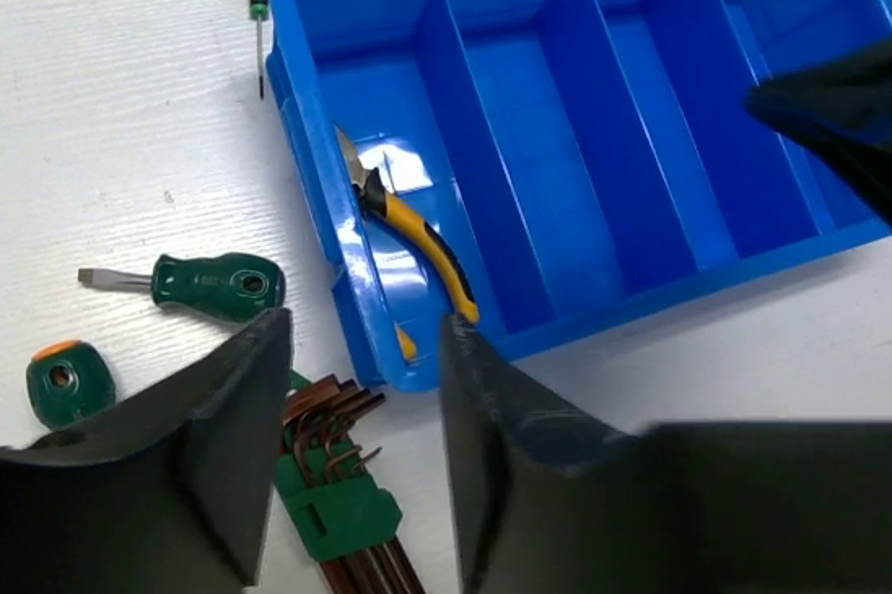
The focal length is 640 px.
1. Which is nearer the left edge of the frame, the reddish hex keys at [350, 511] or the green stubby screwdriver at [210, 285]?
the green stubby screwdriver
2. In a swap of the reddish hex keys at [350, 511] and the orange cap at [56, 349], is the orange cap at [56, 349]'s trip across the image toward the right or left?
right
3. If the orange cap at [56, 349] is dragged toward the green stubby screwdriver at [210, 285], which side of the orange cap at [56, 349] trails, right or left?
left
